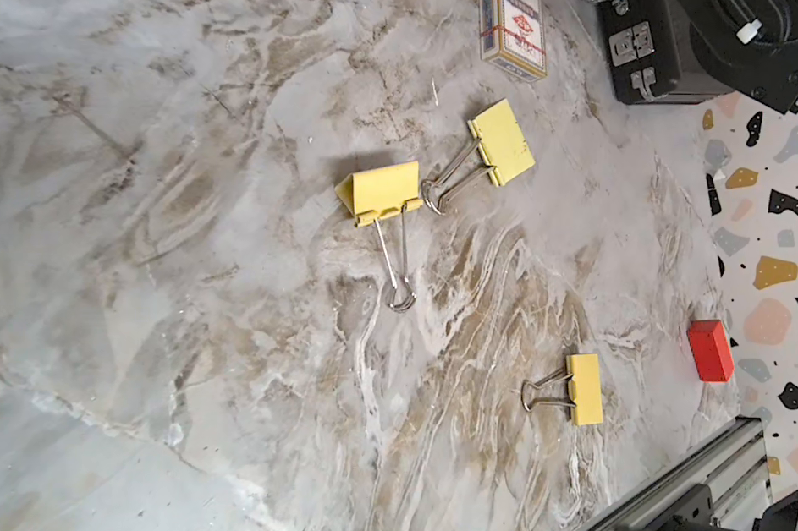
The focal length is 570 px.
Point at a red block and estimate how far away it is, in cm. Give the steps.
Pixel: (707, 336)
Edges: (704, 320), (718, 382)
Span in pixels = √((718 - 704)² + (382 - 320)²) = 64 px
Physical span ≈ 6.6 cm
Distance = focal length · physical span / span in pixels = 570 · 6.6 / 64 = 58.8 cm
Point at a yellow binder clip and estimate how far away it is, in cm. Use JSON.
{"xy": [498, 136], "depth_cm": 40.2}
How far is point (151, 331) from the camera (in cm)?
23.9
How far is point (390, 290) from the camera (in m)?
0.34
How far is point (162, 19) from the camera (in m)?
0.26
